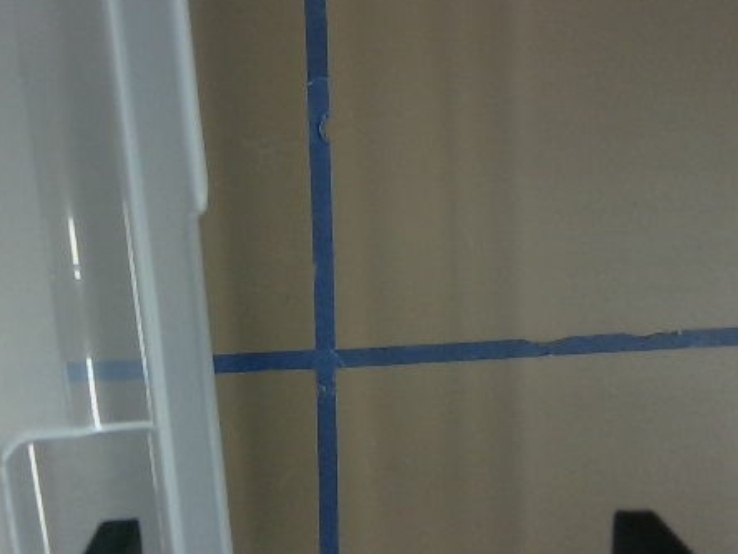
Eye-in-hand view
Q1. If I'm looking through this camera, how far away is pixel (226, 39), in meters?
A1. Its depth is about 0.344 m.

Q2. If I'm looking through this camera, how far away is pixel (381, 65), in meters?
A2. Its depth is about 0.357 m.

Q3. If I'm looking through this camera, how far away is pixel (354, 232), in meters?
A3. Its depth is about 0.373 m.

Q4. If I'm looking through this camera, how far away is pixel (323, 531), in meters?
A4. Its depth is about 0.405 m.

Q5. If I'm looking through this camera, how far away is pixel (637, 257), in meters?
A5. Its depth is about 0.398 m.

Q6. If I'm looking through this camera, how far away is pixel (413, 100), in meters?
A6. Its depth is about 0.363 m.

